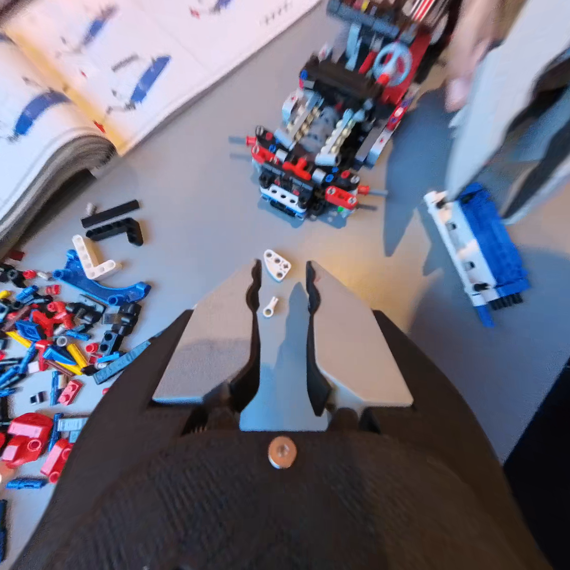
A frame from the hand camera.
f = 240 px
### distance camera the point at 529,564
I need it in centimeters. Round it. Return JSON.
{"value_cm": 4}

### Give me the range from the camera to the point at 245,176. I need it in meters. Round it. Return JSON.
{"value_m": 0.20}

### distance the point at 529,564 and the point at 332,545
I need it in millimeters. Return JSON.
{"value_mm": 33}

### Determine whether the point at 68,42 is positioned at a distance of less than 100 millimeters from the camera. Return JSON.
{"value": false}

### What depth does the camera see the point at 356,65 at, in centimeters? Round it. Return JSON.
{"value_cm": 20}

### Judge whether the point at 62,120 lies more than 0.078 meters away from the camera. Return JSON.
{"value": true}

